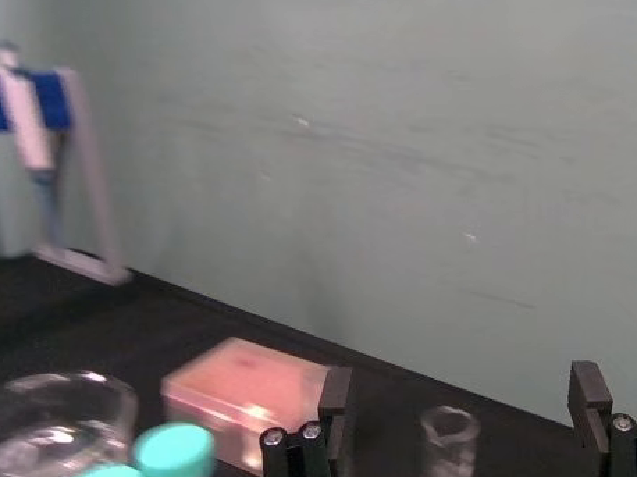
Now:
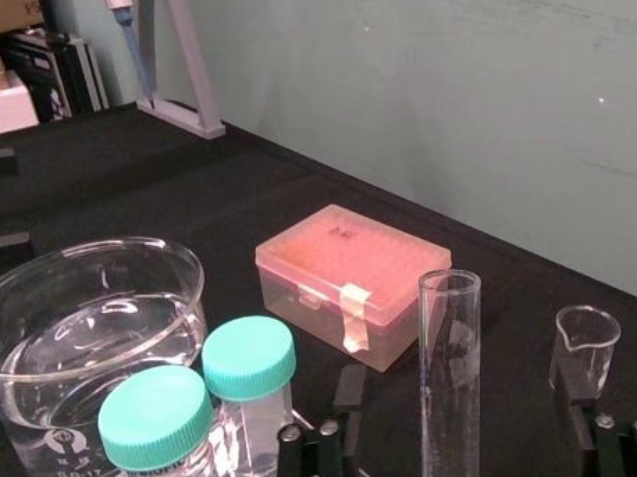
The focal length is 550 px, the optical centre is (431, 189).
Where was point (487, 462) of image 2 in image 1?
out of view
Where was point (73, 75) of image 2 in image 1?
out of view
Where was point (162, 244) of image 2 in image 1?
[97, 377]
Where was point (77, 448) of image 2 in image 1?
out of view
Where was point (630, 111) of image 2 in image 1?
[495, 245]
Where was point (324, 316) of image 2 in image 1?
[229, 437]
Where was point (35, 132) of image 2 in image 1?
out of view
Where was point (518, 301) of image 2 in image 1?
[400, 412]
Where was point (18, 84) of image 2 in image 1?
out of view
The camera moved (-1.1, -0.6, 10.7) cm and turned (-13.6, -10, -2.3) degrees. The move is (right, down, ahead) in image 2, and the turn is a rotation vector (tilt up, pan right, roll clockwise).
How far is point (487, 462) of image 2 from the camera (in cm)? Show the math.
Match in image 1: out of view, so can't triangulate
Estimated depth ≈ 31.0 cm
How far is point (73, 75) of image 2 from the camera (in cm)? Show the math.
Match in image 1: out of view, so can't triangulate
Estimated depth ≈ 102.0 cm
